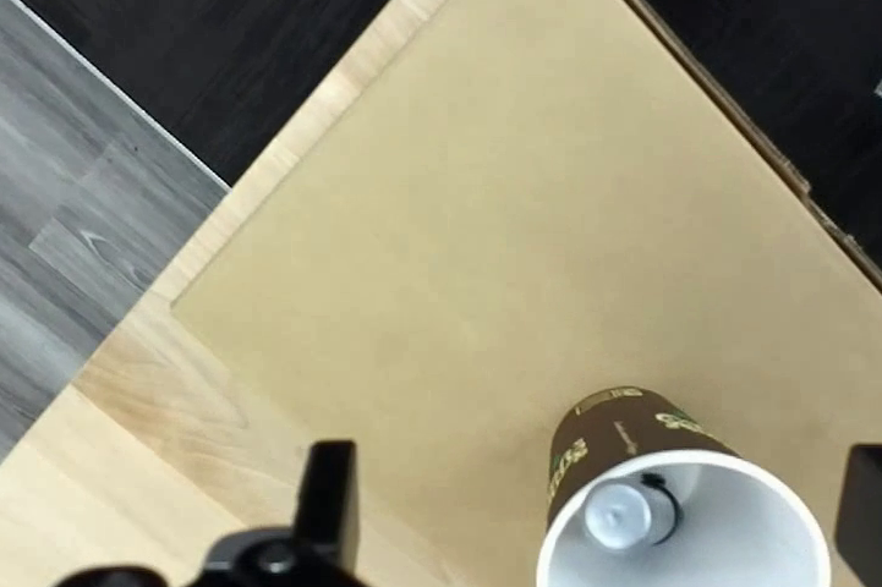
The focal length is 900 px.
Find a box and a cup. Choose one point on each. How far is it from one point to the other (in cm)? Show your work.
Box: at (544, 237), depth ≈ 35.2 cm
Cup: at (686, 555), depth ≈ 33.1 cm
Gap in the image plane ≈ 13.1 cm
Depth gap = 35.2 - 33.1 = 2.1 cm
Distance = √(gap in the image plane² + depth gap²) = √(13.1² + 2.1²) = 13.3 cm
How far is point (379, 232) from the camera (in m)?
0.352
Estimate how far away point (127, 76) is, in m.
1.240
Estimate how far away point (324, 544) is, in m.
0.125
